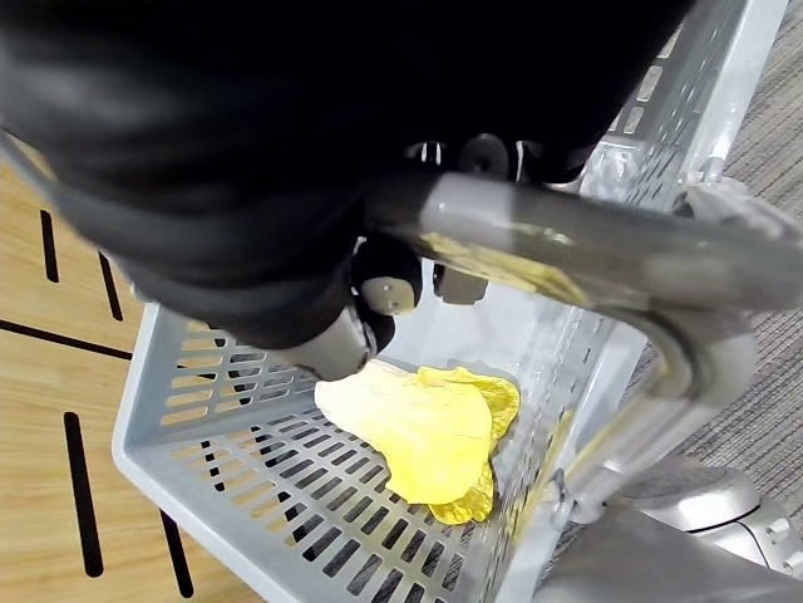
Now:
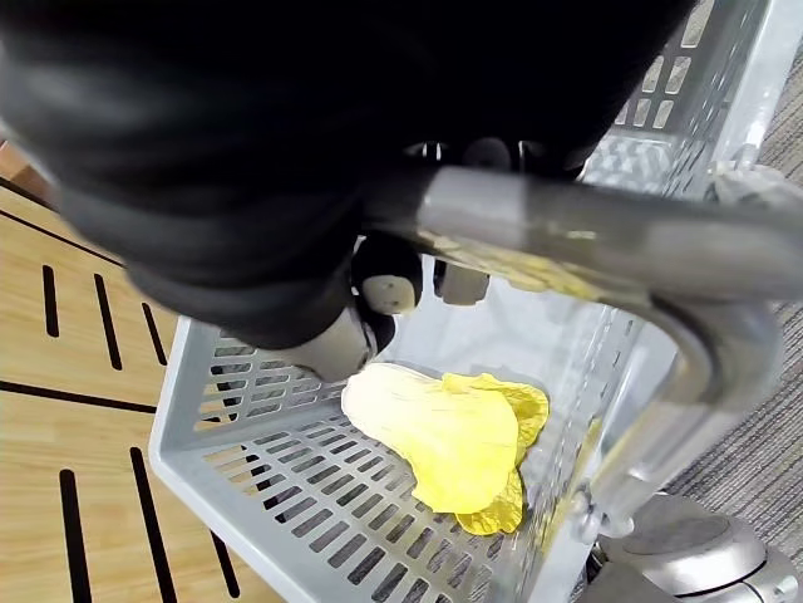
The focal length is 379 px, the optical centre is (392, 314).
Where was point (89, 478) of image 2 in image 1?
[96, 422]
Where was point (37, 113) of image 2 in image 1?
on the gripper
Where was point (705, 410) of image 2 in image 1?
on the gripper
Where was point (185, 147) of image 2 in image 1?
on the gripper
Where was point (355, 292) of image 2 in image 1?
on the gripper
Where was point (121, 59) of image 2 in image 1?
on the gripper
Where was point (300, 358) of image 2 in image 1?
on the gripper
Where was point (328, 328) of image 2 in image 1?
on the gripper
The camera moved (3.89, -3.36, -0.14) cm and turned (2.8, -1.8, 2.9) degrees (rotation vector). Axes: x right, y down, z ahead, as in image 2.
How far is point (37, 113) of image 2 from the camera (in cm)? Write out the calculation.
Same point in image 1: it moves with the camera, so can't triangulate
Depth by eye ≈ 4.3 cm
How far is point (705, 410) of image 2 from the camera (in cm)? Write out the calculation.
Same point in image 1: it moves with the camera, so can't triangulate
Depth by eye ≈ 6.8 cm
